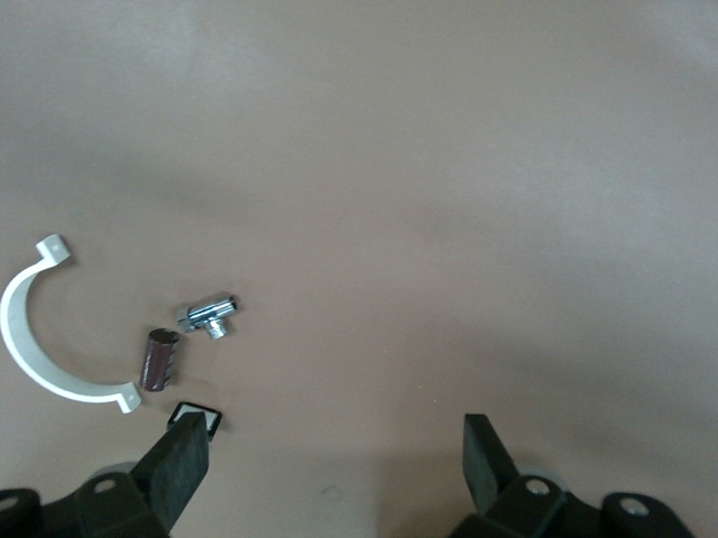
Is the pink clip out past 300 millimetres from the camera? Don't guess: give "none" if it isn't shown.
none

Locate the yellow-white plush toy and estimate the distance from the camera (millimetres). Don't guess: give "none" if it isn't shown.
none

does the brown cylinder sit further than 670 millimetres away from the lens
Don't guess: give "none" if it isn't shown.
Nope

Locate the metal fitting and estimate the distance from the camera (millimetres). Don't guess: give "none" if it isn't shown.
(209, 314), 437 millimetres

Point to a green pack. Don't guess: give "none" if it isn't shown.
none

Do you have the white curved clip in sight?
Yep

